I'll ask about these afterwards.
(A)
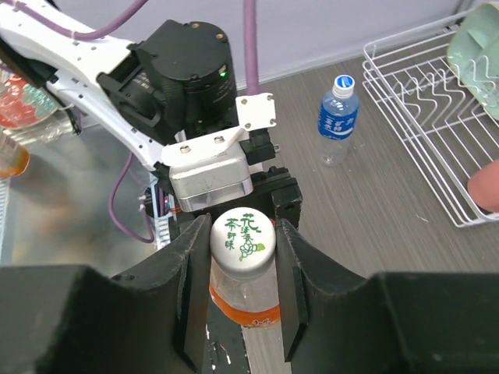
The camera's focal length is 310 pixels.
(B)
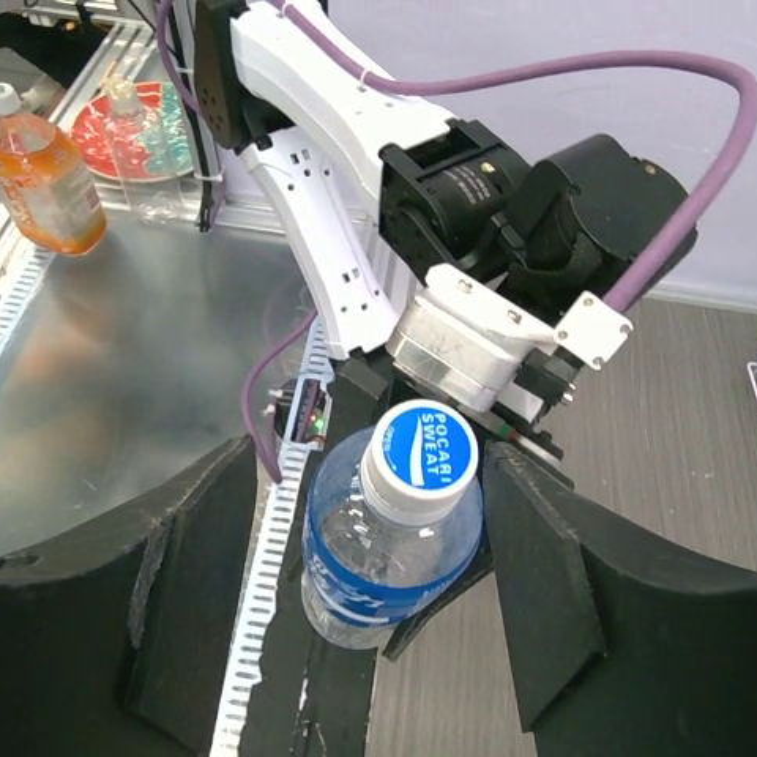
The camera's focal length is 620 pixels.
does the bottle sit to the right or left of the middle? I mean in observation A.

right

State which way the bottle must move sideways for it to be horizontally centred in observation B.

right

